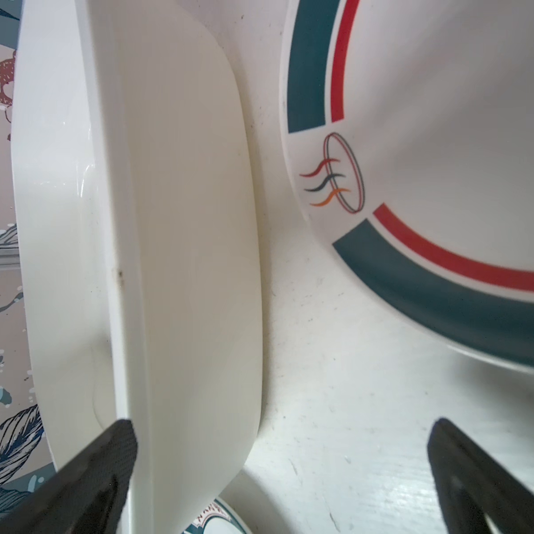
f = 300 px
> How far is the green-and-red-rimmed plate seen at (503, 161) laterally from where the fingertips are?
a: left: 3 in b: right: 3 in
b: right: 3 in
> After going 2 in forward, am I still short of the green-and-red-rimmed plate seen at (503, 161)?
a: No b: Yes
a: No
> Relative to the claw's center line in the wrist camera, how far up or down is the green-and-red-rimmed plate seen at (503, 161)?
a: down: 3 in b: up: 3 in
b: up: 3 in
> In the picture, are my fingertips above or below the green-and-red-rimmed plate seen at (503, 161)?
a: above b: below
b: below
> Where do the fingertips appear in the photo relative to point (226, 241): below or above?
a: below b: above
a: below
